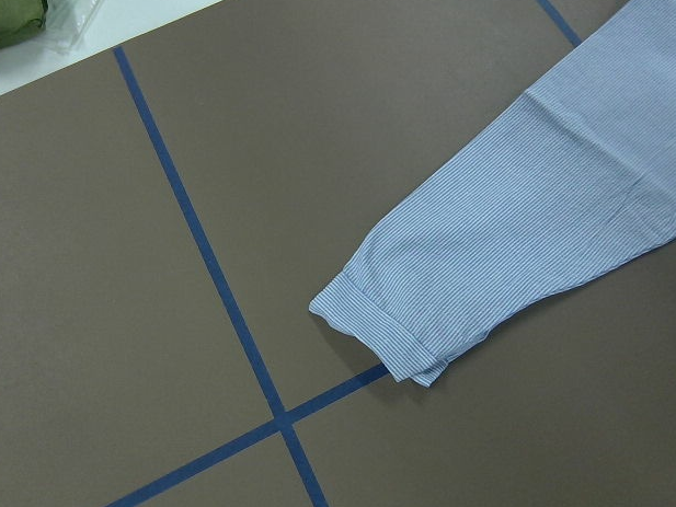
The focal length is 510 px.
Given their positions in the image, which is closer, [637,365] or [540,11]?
[637,365]

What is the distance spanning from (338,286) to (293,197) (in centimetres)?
9.2

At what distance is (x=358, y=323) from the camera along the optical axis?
402 millimetres

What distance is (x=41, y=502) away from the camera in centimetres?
38.2

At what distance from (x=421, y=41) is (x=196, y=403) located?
15.38 inches

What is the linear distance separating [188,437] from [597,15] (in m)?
0.54

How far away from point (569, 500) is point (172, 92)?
0.48 meters

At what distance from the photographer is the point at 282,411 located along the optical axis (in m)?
0.40

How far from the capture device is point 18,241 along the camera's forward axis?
448 millimetres

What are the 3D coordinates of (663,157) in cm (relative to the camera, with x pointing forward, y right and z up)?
(45.1, 28.8, 8.5)

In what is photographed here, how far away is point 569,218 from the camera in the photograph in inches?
17.17

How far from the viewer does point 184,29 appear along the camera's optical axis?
51.2 cm

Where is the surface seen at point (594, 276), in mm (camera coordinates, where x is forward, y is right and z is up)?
(420, 211, -19)

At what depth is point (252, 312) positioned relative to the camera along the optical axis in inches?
16.59

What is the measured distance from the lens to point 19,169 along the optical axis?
1.541 feet

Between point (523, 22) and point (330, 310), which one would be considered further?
point (523, 22)

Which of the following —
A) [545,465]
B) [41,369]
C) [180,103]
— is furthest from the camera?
[180,103]

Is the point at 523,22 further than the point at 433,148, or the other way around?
the point at 523,22

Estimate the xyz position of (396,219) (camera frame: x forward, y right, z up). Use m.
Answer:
(0.438, 0.050, 0.029)

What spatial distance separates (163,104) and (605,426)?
18.50 inches

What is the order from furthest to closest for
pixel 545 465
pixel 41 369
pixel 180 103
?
pixel 180 103
pixel 41 369
pixel 545 465

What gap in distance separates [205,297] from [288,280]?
71mm

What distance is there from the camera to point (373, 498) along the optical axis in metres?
0.38
